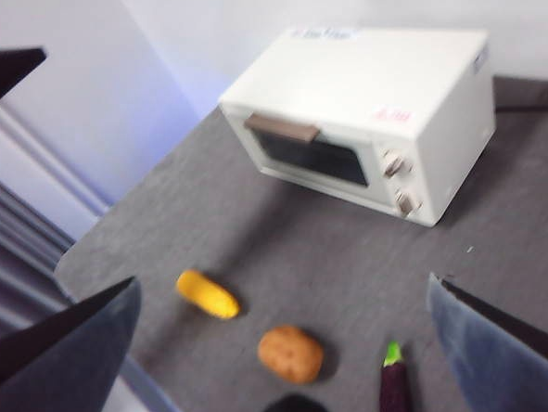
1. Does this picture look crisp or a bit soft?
A bit soft and blurry
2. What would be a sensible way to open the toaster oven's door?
Grip the brown handle along the top of the door and pull it gently outward and down.
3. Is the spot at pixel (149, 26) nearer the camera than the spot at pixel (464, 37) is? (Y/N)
N
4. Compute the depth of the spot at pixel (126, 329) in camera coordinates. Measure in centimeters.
11.9 centimetres
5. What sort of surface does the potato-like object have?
It is brownish-orange with small darker spots on it.
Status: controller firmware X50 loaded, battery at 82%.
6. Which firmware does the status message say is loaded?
X50
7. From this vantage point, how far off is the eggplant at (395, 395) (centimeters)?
46.7 centimetres
